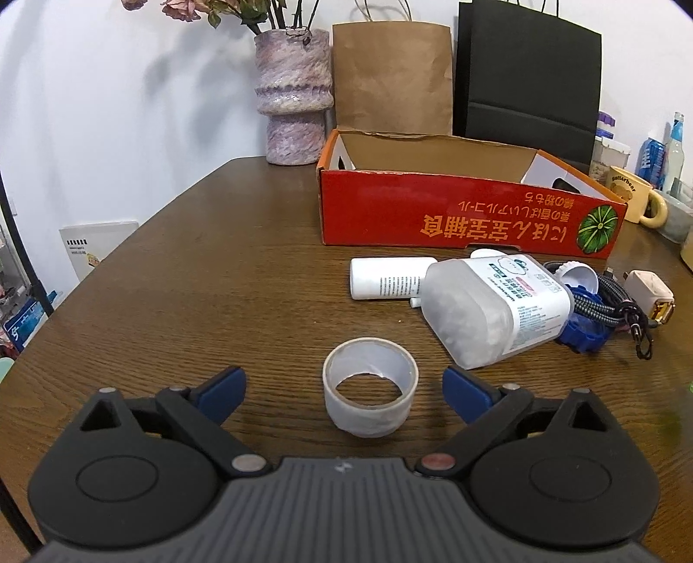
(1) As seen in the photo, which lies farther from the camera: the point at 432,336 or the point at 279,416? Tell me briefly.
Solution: I think the point at 432,336.
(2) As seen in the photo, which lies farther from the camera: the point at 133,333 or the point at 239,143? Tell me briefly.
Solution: I think the point at 239,143.
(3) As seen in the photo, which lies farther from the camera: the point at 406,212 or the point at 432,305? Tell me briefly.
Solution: I think the point at 406,212.
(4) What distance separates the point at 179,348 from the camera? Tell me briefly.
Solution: Depth: 0.188 meters.
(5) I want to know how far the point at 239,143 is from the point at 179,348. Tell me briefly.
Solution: Close to 0.557 meters.
